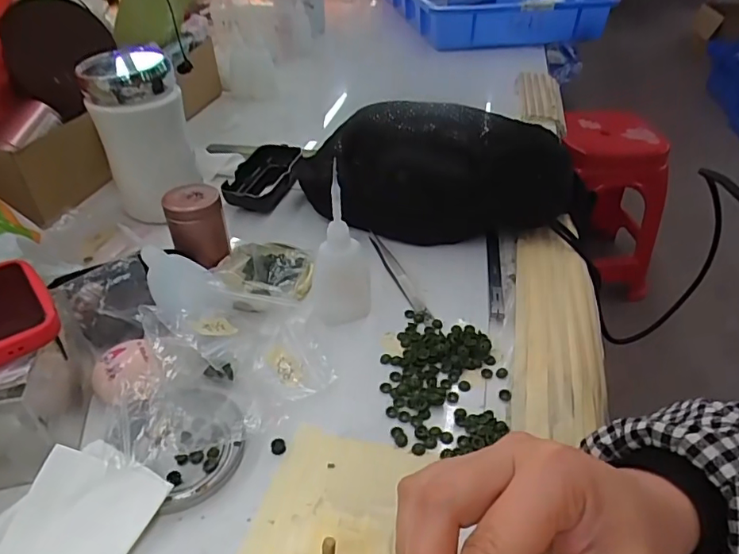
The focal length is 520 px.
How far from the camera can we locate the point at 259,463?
31.5 centimetres

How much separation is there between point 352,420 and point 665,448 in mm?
178

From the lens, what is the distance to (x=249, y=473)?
0.310 m

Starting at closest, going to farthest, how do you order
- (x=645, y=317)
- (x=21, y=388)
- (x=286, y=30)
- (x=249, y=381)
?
(x=21, y=388) < (x=249, y=381) < (x=286, y=30) < (x=645, y=317)

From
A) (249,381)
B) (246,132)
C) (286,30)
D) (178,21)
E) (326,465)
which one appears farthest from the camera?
(286,30)

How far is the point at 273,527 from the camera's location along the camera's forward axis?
0.286m

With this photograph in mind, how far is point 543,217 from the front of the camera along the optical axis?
522mm

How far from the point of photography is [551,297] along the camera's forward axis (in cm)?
41.8

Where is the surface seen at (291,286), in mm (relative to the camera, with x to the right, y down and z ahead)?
(-61, 8, 419)

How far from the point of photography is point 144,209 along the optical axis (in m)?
0.509

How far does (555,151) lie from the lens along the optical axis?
474mm

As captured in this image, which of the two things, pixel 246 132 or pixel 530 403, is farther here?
pixel 246 132

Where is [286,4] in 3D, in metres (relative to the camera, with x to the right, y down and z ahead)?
(-0.137, -0.457, 0.889)

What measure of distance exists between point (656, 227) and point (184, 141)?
1.440 meters

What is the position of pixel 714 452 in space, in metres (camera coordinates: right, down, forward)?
(0.158, 0.081, 0.232)

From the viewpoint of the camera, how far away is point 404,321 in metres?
0.408

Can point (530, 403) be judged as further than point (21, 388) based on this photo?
Yes

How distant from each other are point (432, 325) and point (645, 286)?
142.8 cm

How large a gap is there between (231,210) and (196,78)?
33.3 cm

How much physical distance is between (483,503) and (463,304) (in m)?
0.240

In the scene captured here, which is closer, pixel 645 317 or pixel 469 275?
pixel 469 275

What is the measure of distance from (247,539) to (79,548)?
0.080 meters

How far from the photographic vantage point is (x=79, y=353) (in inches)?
14.20
